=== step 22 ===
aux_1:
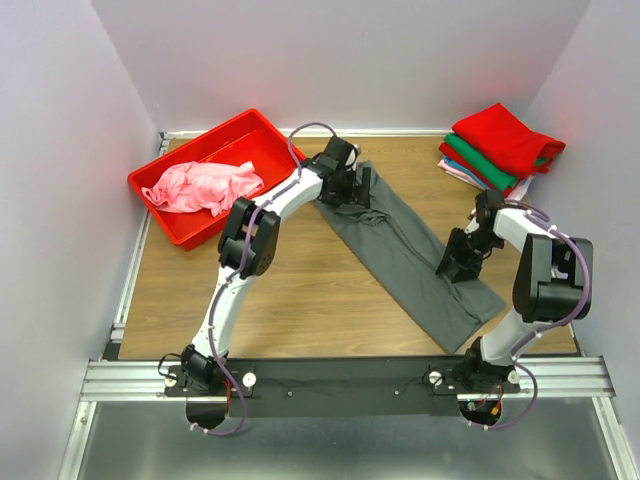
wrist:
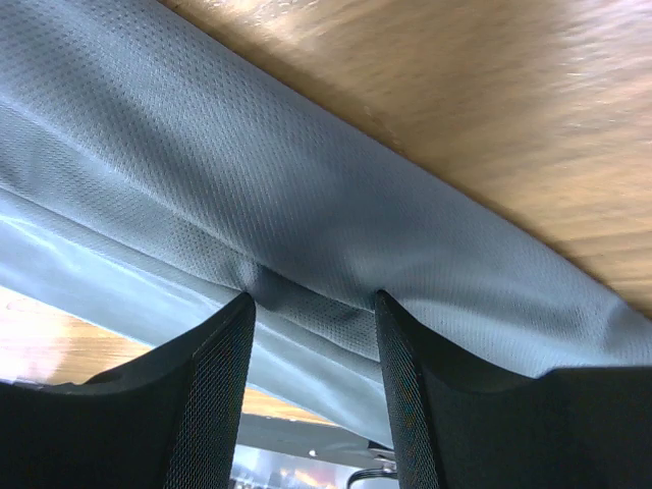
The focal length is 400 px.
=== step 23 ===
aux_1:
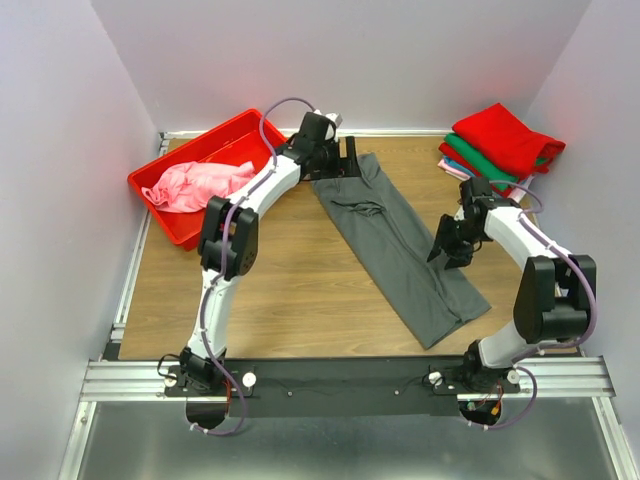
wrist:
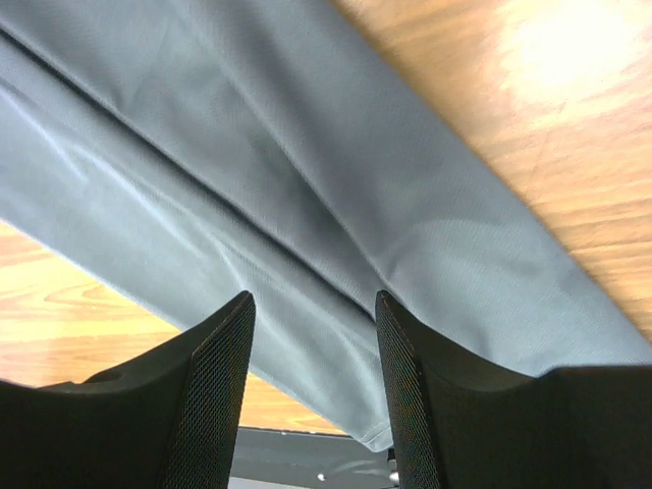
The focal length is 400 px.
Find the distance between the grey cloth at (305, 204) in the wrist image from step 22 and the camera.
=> About 11.7 centimetres.
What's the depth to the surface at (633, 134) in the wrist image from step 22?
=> About 8.1 centimetres.
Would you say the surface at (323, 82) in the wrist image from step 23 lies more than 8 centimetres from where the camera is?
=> Yes.
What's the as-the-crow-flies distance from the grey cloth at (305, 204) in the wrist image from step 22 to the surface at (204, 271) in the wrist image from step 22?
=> About 5.6 centimetres.
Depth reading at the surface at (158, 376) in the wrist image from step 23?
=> About 7.4 centimetres.
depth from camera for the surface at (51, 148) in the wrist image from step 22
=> About 12.8 centimetres.
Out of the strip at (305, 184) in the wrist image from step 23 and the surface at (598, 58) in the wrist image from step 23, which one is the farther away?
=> The strip at (305, 184) in the wrist image from step 23.
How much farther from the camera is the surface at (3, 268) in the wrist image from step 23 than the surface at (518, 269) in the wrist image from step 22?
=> 16.5 centimetres.
